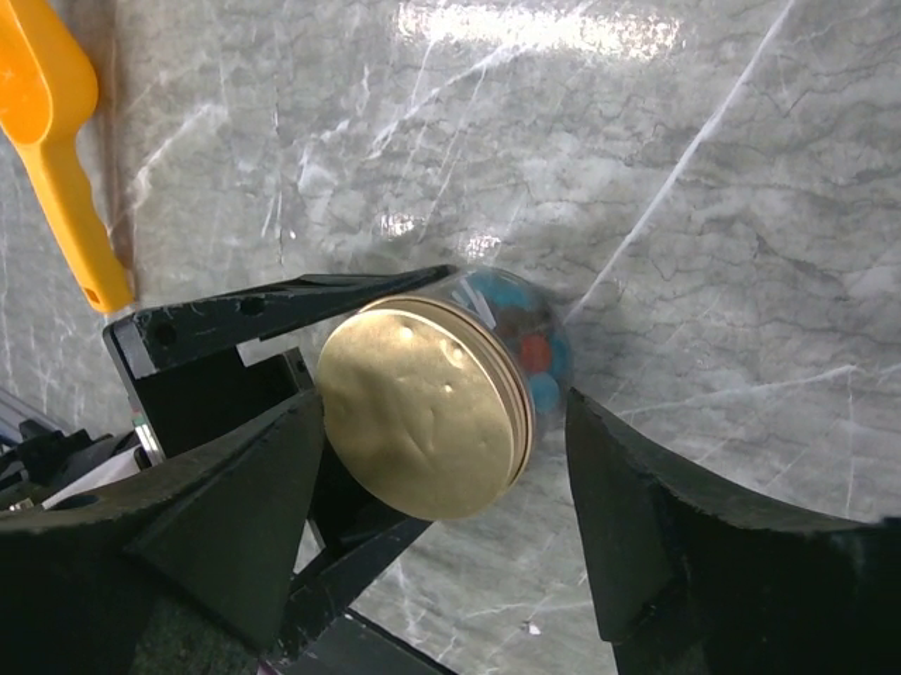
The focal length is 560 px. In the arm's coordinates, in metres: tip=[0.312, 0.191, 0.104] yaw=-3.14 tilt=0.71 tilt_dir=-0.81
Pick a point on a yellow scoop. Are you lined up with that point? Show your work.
Yellow scoop: pixel (48, 80)
Where the gripper would land if it went straight down: (499, 358)
Offset right in the image ≈ -0.267 m
Offset up in the image ≈ 0.088 m
Image right, in the arm's axes = (cos(yaw), sin(yaw)) = (cos(-3.14), sin(-3.14)) = (-1.000, -0.002)
Image up, in the arm's axes = (-sin(yaw), cos(yaw)) = (0.002, -1.000)
Move = offset right * image right + offset up * image up = -0.267 * (-1.000, -0.002) + 0.088 * (0.002, -1.000) = (0.267, -0.087) m
Target = tip + move = (0.312, 0.191) + (0.267, -0.087) = (0.579, 0.104) m
Length of the move = sqrt(0.267^2 + (-0.087)^2) = 0.281 m
Lined up (within 0.02 m)? 0.281 >= 0.02, so no
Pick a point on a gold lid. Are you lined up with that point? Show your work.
Gold lid: pixel (427, 404)
Where the gripper would land if it went straight down: (499, 358)
Offset right in the image ≈ -0.022 m
Offset up in the image ≈ -0.019 m
Image right, in the arm's axes = (cos(yaw), sin(yaw)) = (cos(-3.14), sin(-3.14)) = (-1.000, -0.002)
Image up, in the arm's axes = (-sin(yaw), cos(yaw)) = (0.002, -1.000)
Move = offset right * image right + offset up * image up = -0.022 * (-1.000, -0.002) + (-0.019) * (0.002, -1.000) = (0.022, 0.019) m
Target = tip + move = (0.312, 0.191) + (0.022, 0.019) = (0.334, 0.210) m
Length of the move = sqrt(0.022^2 + 0.019^2) = 0.029 m
Lined up (within 0.02 m)? 0.029 >= 0.02, so no
